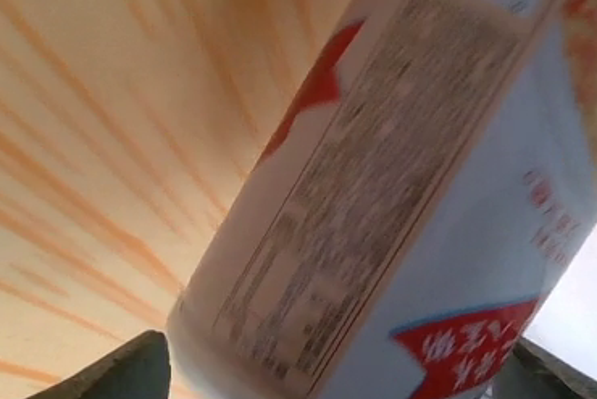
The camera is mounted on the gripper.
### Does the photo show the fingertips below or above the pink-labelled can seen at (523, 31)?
below

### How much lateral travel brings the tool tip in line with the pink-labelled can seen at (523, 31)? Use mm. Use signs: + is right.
30

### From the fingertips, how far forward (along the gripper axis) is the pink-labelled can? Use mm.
7

